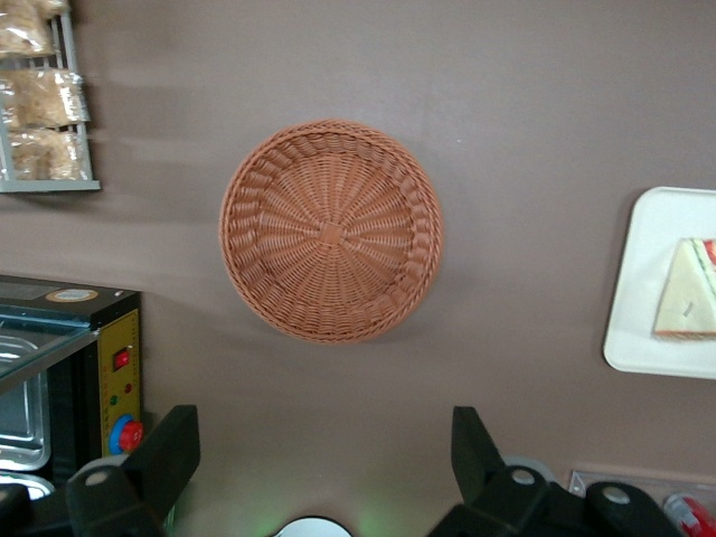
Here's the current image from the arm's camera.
- farther from camera: the point at (399, 145) than the point at (141, 243)? Answer yes or no.
= No.
- What's the distance between the point at (203, 414) and the point at (66, 425)? Use centimetres. No need to be exact. Digits only.
= 19
- Please tell me the depth of the point at (203, 414) as seen from the camera. Use centimetres. No need to be exact. Digits only.
= 70
- In this picture, how far from the camera is the point at (514, 424)? Use centimetres. No need to be exact. Digits only.
= 67
- How far are the point at (239, 251) and the point at (141, 243) from each other? Use centimetres. No need to be exact. Digits only.
= 16
